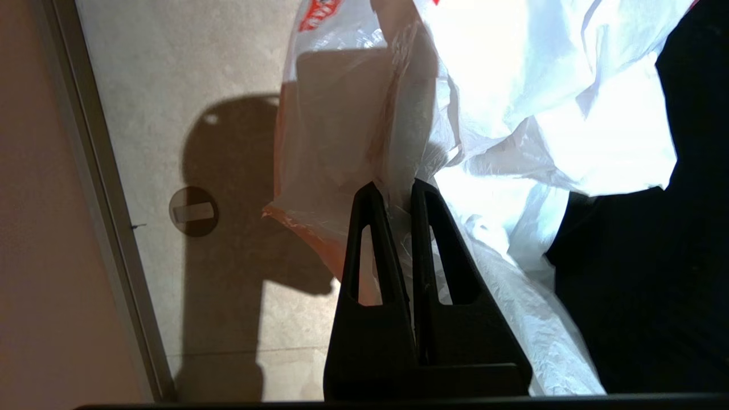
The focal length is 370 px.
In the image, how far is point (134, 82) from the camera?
0.42m

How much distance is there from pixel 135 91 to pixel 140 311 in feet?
0.85

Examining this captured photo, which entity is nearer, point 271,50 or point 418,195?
point 418,195

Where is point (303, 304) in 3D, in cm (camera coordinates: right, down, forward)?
(-7.3, 11.2, 44.7)

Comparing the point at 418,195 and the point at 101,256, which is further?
the point at 101,256

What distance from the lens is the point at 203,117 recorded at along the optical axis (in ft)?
1.36

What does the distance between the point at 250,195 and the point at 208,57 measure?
15.6 cm

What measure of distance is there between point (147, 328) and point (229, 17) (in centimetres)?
38.0

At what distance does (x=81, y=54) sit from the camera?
41.1 cm

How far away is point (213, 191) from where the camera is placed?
1.415 feet

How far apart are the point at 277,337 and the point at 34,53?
39.0 cm

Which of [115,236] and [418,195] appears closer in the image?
[418,195]

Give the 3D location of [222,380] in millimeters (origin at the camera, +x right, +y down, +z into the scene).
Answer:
(-182, 219, 480)

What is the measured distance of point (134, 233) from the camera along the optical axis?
45.6cm

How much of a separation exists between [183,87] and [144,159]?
3.79 inches

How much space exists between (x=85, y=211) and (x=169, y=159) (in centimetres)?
10.2

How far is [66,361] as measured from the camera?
1.189ft

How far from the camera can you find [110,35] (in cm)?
41.1

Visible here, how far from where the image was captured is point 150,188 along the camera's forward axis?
1.446ft

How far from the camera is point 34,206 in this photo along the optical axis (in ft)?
1.15

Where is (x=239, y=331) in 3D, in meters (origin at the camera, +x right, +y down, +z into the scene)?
(-0.155, 0.150, 0.464)
